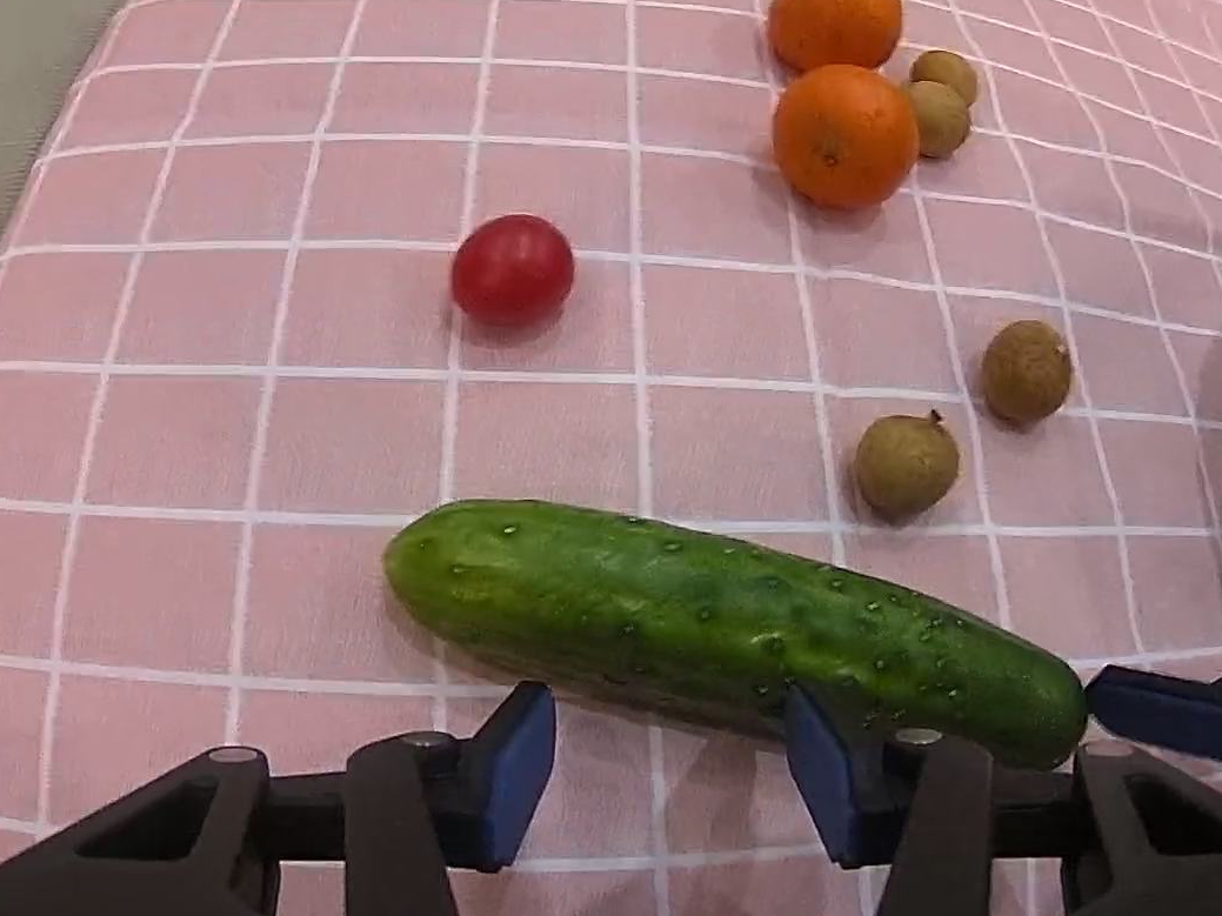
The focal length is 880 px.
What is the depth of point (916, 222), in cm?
25.9
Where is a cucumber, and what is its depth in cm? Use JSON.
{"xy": [628, 612], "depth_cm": 16.3}
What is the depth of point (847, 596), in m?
0.17
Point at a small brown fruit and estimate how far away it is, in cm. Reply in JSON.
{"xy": [1027, 373], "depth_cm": 22.2}
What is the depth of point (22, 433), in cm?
18.0
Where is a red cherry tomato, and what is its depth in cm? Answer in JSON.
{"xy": [511, 278], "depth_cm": 20.0}
